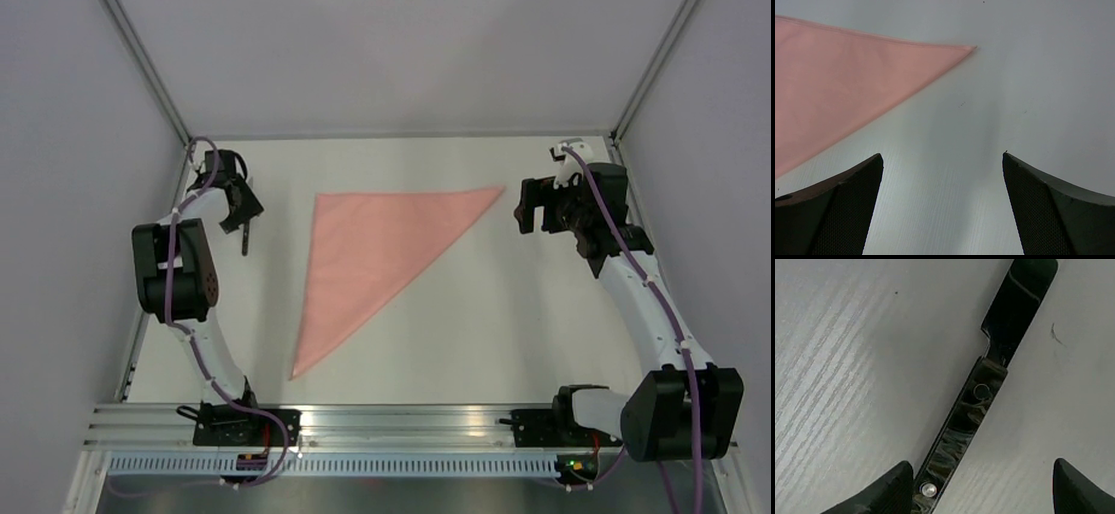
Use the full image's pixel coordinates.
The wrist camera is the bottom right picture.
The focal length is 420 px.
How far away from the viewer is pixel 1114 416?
17.4 cm

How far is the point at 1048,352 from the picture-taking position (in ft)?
0.547

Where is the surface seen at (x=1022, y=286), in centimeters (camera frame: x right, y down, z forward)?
(3.0, -3.8, 15.8)

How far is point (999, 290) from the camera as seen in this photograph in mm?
158

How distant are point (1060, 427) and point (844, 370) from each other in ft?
0.302

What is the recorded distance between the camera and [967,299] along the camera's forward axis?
0.161 meters

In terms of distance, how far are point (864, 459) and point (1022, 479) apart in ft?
0.224

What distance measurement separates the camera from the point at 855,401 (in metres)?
0.167

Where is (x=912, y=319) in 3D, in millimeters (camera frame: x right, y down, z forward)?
(-12, -25, 162)

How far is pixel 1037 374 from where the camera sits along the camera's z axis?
169mm

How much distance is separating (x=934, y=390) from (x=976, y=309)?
36 mm

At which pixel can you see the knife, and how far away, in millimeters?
(993,357), 162 millimeters

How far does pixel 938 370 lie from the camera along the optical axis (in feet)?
0.545

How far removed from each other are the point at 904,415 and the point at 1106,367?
3.39 inches

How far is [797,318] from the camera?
0.160 meters
